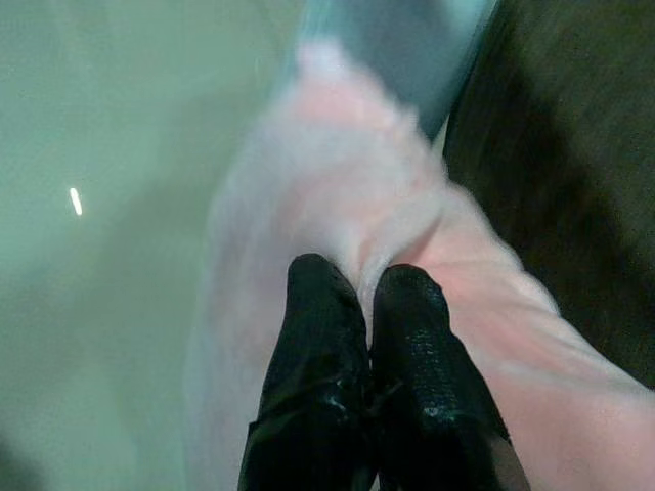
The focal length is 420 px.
Q: Is the separation between point x=564, y=65 and the camera under 13 cm?
a: No b: Yes
A: a
Q: What distance is point x=554, y=183 from the camera at?
a: 43.2 cm b: 19.8 cm
A: b
Q: Estimate the distance between the camera and point x=344, y=98.
a: 11.5 cm b: 21.4 cm
A: b
Q: what is distance of point x=434, y=284 to the camera
a: 8.1 cm b: 16.8 cm
A: a
Q: Need depth of point x=556, y=143 from the camera.
a: 19.8 cm b: 9.8 cm c: 79.9 cm d: 39.7 cm
A: a
Q: Where along the depth axis is point x=324, y=62, counting from the camera?
a: 39.4 cm b: 24.6 cm
A: b
Q: How far away from the viewer does point x=391, y=296 sit?
a: 7.7 cm b: 4.9 cm c: 3.1 cm d: 12.1 cm
A: a
